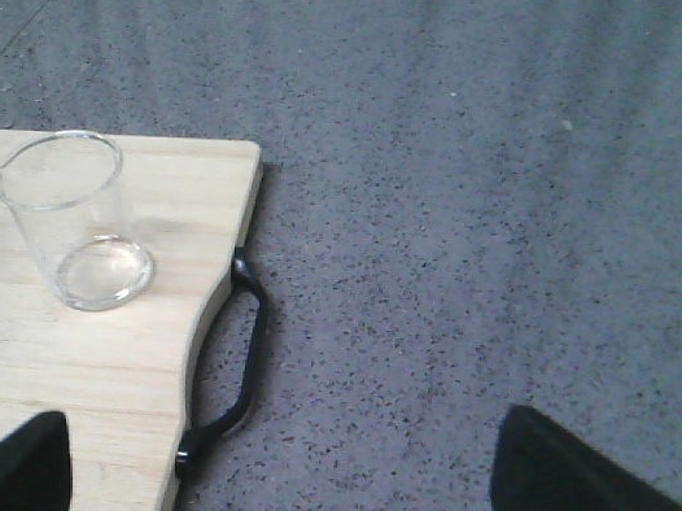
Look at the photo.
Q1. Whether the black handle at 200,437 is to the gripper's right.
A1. no

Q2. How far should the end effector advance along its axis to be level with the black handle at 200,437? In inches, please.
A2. It's 4 inches.

